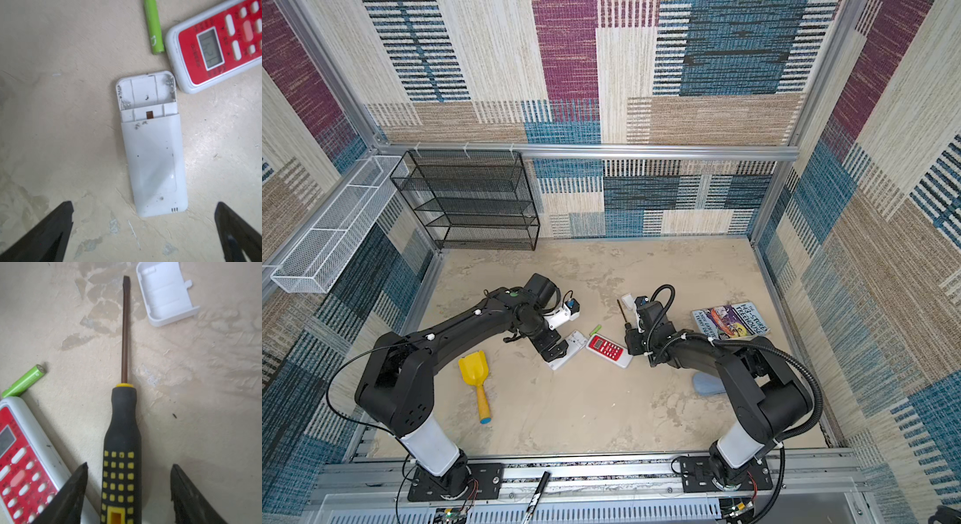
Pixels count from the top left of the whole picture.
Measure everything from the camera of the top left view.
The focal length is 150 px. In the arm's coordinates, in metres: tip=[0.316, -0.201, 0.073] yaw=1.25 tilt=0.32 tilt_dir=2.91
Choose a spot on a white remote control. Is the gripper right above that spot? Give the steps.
White remote control: pixel (152, 154)
Where the gripper would land: (142, 176)
Gap right in the image ≈ 0.009 m
Gap up in the image ≈ 0.021 m
Image right, in the arm's axes = (cos(yaw), sin(yaw)) = (cos(1.25), sin(1.25)) = (0.315, 0.949)
Image up, in the arm's axes = (-sin(yaw), cos(yaw)) = (-0.949, 0.315)
Move = gap right × image right + gap up × image up = 0.009 × (0.315, 0.949) + 0.021 × (-0.949, 0.315) = (-0.017, 0.015) m
Target = tip + move = (0.316, -0.201) + (-0.017, 0.015) = (0.299, -0.186) m
Distance to move = √((-0.017)² + 0.015²) = 0.023 m
Lined up (within 0.02 m)? 0.023 ≥ 0.02, so no
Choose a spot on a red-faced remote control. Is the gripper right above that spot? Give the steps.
Red-faced remote control: pixel (247, 41)
Where the gripper would land: (142, 176)
Gap right in the image ≈ 0.085 m
Gap up in the image ≈ 0.112 m
Image right, in the arm's axes = (cos(yaw), sin(yaw)) = (cos(1.25), sin(1.25)) = (0.315, 0.949)
Image up, in the arm's axes = (-sin(yaw), cos(yaw)) = (-0.949, 0.315)
Move = gap right × image right + gap up × image up = 0.085 × (0.315, 0.949) + 0.112 × (-0.949, 0.315) = (-0.080, 0.116) m
Target = tip + move = (0.316, -0.201) + (-0.080, 0.116) = (0.236, -0.085) m
Distance to move = √((-0.080)² + 0.116²) = 0.141 m
Lined up (within 0.02 m)? 0.141 ≥ 0.02, so no
